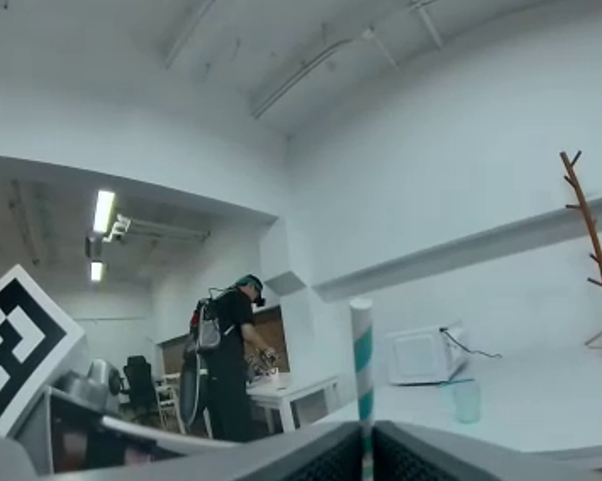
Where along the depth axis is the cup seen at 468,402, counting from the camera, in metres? Roughly 0.464 metres from the viewpoint.
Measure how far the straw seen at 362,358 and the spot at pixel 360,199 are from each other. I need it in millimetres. Straight line: 1903 millimetres.
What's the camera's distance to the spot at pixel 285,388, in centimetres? About 144.3 centimetres from the camera.
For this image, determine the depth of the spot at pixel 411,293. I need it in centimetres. Its depth is about 159.9 centimetres.
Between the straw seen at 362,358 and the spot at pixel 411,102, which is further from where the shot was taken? The spot at pixel 411,102 is further away.
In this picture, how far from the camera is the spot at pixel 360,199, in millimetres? It's roughly 1908 millimetres from the lens.
